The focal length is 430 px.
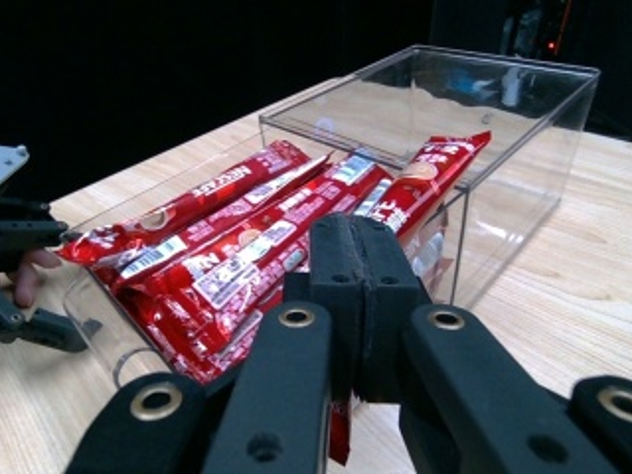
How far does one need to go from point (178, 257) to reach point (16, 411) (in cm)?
15.7

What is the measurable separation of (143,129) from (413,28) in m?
1.146

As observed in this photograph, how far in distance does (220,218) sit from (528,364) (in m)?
0.195

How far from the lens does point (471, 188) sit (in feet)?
0.674

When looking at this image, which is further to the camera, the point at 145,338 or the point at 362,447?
the point at 362,447

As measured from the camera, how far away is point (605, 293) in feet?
0.942

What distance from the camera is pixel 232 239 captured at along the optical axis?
19.6 centimetres

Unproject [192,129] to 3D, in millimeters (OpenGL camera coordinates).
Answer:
(-319, 278, -1102)

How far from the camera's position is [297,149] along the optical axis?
0.895ft

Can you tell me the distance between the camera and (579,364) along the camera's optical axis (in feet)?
0.814

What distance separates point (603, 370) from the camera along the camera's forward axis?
24.4 centimetres

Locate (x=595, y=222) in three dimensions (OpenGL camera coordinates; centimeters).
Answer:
(22.5, 1.2, -34.6)

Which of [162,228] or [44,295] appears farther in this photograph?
[44,295]

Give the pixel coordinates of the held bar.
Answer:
[431, 178]

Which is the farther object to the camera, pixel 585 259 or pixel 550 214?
pixel 550 214

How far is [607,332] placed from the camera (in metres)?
0.263

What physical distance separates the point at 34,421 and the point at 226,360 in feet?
0.566

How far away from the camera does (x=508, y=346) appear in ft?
0.856
